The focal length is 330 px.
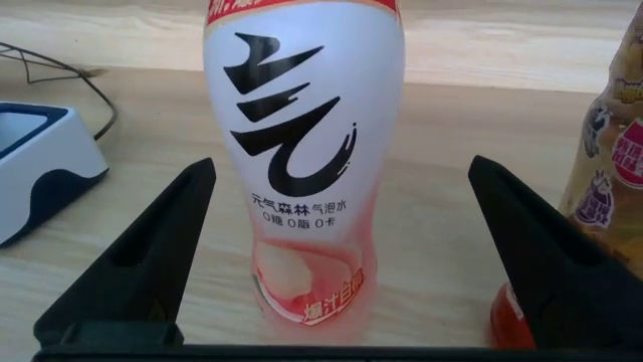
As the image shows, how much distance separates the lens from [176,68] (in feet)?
1.880

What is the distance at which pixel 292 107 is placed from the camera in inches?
3.29

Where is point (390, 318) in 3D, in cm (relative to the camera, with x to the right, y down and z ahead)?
(4.2, 8.3, 20.0)

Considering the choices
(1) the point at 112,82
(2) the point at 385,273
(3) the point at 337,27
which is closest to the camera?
(3) the point at 337,27

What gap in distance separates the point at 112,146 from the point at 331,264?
0.345 meters

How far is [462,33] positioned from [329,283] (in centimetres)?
42.4

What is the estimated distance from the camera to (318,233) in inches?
4.51

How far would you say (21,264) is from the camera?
0.235m

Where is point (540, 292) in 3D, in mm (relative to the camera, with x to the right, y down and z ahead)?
(56, 28, 83)

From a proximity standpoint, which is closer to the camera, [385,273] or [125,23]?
[385,273]

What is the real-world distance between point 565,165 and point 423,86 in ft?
0.706

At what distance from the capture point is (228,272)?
0.750 ft

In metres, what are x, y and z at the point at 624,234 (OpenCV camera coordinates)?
(0.098, 0.017, 0.106)

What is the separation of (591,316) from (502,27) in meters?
0.455

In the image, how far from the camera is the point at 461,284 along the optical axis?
21.8 centimetres

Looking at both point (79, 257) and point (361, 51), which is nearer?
point (361, 51)

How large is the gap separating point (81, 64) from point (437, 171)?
667 millimetres

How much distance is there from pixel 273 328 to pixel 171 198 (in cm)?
13.0

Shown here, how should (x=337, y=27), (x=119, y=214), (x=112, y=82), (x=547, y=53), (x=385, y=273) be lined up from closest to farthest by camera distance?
1. (x=337, y=27)
2. (x=385, y=273)
3. (x=119, y=214)
4. (x=547, y=53)
5. (x=112, y=82)

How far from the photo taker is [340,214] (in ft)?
0.363

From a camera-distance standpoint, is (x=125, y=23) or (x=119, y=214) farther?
(x=125, y=23)

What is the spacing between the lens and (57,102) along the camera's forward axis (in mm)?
472

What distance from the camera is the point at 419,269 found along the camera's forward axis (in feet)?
0.746
